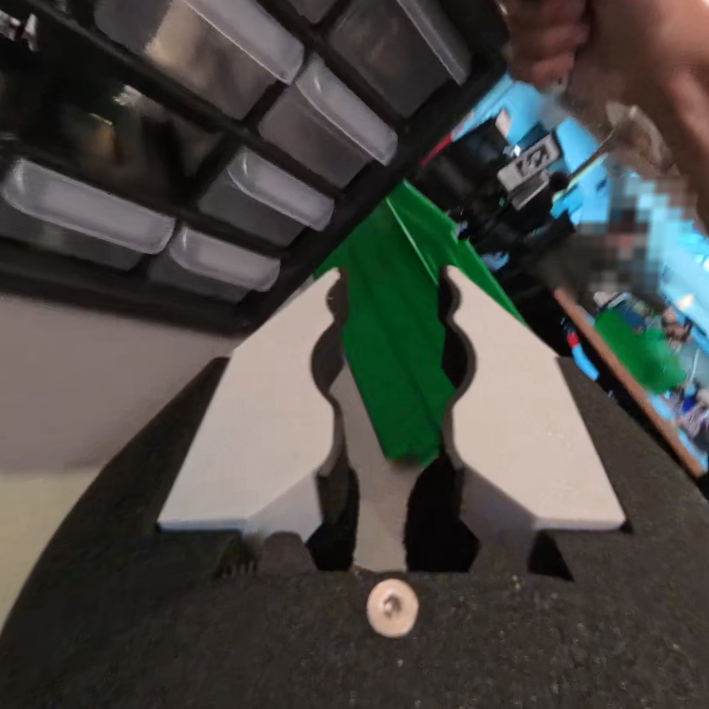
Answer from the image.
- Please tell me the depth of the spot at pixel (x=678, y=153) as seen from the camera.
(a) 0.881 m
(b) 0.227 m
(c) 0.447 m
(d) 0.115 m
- b
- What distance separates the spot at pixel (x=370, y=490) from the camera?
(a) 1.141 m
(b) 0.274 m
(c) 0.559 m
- b
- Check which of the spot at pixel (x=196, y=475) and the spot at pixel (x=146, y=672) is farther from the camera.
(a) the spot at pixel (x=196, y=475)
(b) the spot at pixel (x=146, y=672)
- a
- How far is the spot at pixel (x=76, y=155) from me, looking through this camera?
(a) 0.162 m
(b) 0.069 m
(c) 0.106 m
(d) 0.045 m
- a
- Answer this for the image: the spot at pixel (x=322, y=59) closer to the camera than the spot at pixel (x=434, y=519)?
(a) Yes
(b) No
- a
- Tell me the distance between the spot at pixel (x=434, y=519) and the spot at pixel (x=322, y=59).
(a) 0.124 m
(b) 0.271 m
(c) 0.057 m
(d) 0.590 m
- b
